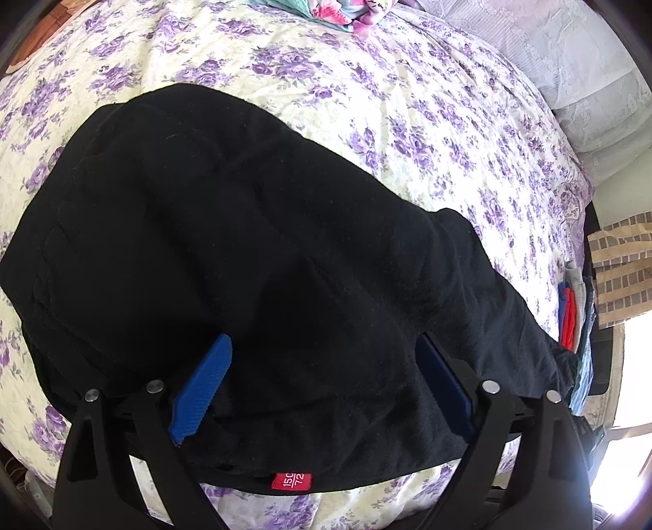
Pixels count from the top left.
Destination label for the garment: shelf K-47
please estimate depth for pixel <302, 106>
Approximately 16 centimetres.
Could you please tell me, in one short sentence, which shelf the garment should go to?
The garment should go to shelf K-47.
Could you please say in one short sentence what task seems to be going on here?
The grippers seem to be handling a piece of clothing on a bed, perhaps to fold or straighten it.
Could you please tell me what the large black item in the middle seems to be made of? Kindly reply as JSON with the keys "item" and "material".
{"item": "large black item", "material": "fabric"}
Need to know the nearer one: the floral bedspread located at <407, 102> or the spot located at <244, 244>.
The spot located at <244, 244> is in front.
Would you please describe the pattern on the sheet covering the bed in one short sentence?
The sheet has a pattern of purple flowers on a pale background.
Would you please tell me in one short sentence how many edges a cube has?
A cube has twelve edges.
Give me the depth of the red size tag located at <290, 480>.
About 9 centimetres.
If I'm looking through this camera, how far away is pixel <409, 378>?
Close to 13 centimetres.
